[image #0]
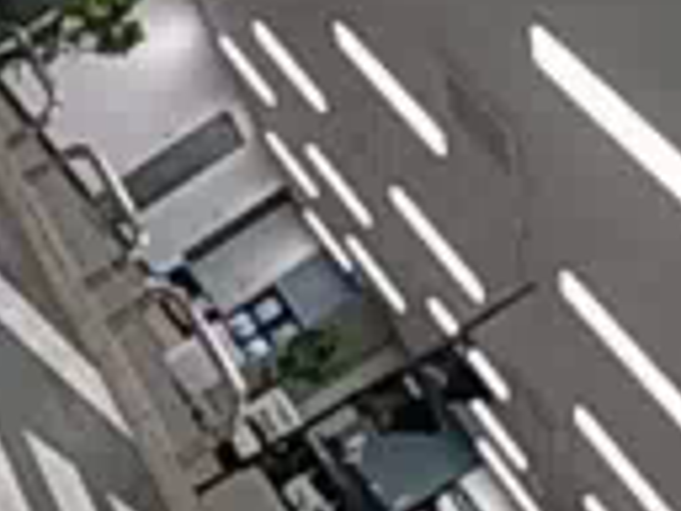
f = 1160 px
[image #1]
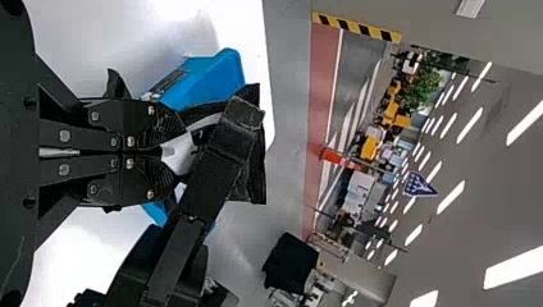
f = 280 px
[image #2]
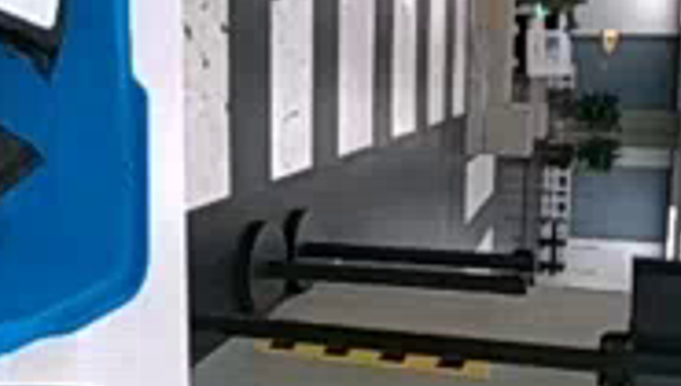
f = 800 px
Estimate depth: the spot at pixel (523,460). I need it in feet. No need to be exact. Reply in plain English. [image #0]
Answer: The camera sees the spot at pixel (523,460) at a depth of 33 ft.
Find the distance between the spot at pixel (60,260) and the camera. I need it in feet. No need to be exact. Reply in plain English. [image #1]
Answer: Along the camera's viewing axis, the spot at pixel (60,260) is 1 ft out.
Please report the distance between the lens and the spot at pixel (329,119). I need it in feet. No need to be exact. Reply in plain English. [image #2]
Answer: From the lens, the spot at pixel (329,119) is about 11 ft away.
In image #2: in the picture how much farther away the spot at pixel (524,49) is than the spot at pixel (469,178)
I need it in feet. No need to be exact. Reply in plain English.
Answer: Along the optical axis, the spot at pixel (524,49) lies beyond the spot at pixel (469,178) by 7 ft.
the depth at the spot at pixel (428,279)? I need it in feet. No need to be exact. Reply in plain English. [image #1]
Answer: Measured from the camera, the spot at pixel (428,279) is 16 ft away.
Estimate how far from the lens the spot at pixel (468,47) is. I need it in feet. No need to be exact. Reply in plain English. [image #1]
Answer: Relative to the camera, the spot at pixel (468,47) sits at a depth of 7 ft.
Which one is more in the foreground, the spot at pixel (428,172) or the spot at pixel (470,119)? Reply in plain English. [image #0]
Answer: Between the spot at pixel (470,119) and the spot at pixel (428,172), the nearer to the camera turns out to be the spot at pixel (470,119).
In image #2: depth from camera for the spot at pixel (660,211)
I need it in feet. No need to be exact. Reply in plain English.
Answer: Along the camera's viewing axis, the spot at pixel (660,211) is 36 ft out.
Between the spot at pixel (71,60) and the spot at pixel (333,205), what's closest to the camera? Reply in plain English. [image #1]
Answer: Between the spot at pixel (71,60) and the spot at pixel (333,205), the one that comes first in depth is the spot at pixel (71,60).
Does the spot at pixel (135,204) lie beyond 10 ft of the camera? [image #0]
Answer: Yes.
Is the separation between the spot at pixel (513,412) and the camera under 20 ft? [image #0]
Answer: No.
